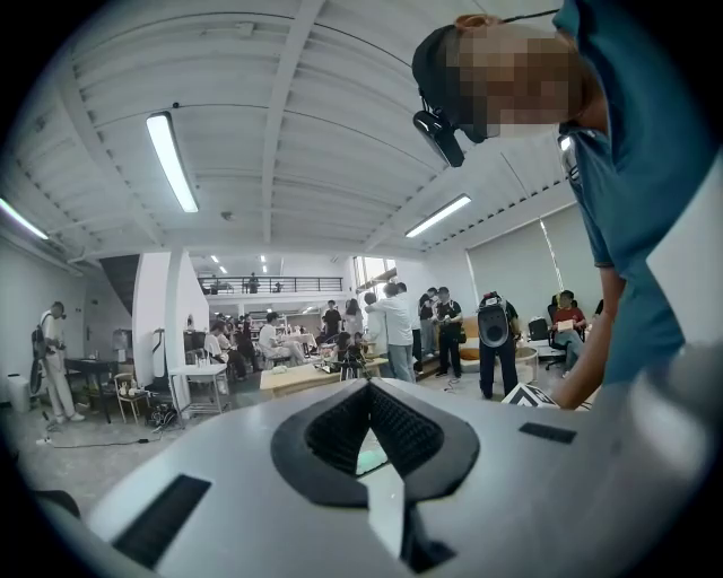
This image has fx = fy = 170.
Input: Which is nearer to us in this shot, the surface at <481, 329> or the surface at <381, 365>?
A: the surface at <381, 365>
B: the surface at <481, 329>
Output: B
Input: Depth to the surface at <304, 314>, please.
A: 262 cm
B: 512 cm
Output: B
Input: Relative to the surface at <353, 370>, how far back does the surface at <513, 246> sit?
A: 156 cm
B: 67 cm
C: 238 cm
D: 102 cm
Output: D
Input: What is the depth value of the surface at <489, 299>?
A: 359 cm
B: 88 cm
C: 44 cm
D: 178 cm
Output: D
